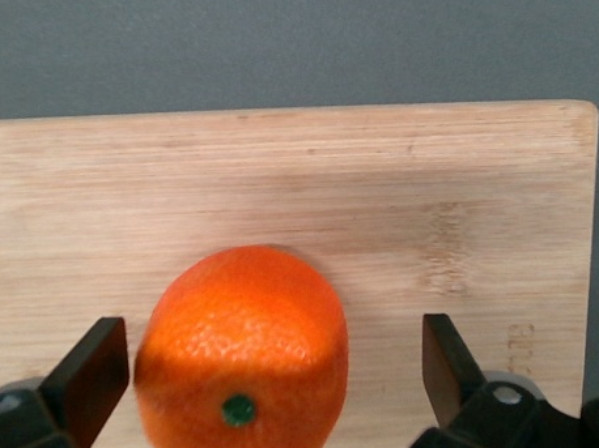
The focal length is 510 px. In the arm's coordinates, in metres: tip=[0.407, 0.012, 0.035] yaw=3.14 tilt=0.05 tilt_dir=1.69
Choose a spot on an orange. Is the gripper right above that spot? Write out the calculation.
Orange: pixel (243, 354)
Where the gripper would land: (277, 348)
Offset right in the picture ≈ -0.007 m
Offset up in the picture ≈ 0.012 m
Picture right, in the arm's axes = (cos(yaw), sin(yaw)) = (cos(3.14), sin(3.14)) = (-1.000, 0.002)
Picture up, in the arm's axes = (-sin(yaw), cos(yaw)) = (-0.002, -1.000)
Move = offset right × picture right + offset up × picture up = -0.007 × (-1.000, 0.002) + 0.012 × (-0.002, -1.000) = (0.007, -0.012) m
Goal = tip + move = (0.407, 0.012) + (0.007, -0.012) = (0.414, 0.000) m
Distance to move = √(0.007² + (-0.012)²) = 0.014 m
Lined up (within 0.02 m)? 0.014 < 0.02, so yes
